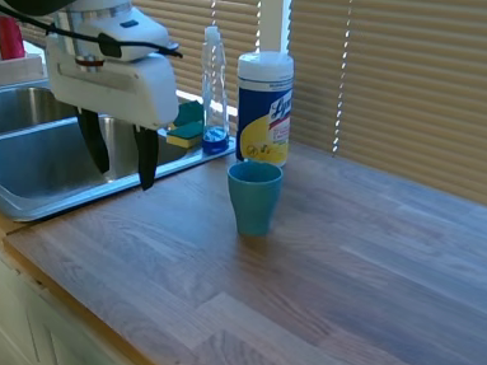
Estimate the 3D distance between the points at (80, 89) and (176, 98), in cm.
13.4
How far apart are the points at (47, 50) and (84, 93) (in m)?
0.072
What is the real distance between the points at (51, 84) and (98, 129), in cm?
8.0
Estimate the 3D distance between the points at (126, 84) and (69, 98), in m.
0.118
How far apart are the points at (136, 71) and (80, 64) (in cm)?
8.5
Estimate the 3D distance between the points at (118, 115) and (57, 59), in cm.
11.0
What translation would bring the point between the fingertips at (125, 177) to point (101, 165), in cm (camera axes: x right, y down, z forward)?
-3.6, -1.7, 1.2
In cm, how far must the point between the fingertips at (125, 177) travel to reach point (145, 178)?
5.4
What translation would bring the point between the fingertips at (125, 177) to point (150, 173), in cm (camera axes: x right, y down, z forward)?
4.0, 0.0, -3.7
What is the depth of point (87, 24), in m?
0.527
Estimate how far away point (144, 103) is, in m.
0.556
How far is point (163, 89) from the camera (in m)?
0.548
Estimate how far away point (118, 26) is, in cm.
53.2
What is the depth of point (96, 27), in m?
0.524
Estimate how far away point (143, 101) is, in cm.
55.6
